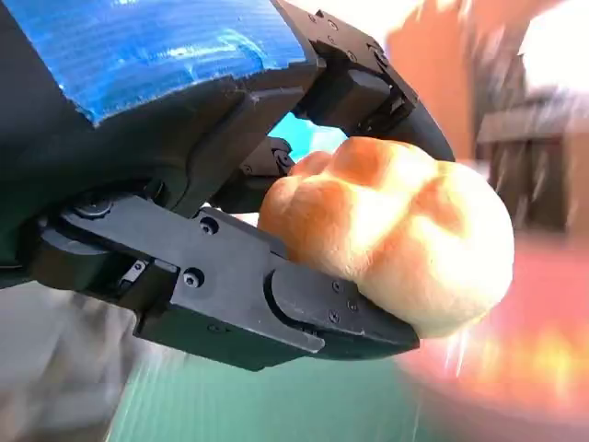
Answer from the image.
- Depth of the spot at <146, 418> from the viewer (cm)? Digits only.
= 30.7
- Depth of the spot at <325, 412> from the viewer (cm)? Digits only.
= 28.4
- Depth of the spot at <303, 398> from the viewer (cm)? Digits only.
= 30.4
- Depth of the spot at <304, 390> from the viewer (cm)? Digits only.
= 31.3
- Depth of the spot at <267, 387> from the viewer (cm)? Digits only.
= 32.4
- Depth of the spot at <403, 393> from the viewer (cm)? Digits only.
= 29.2
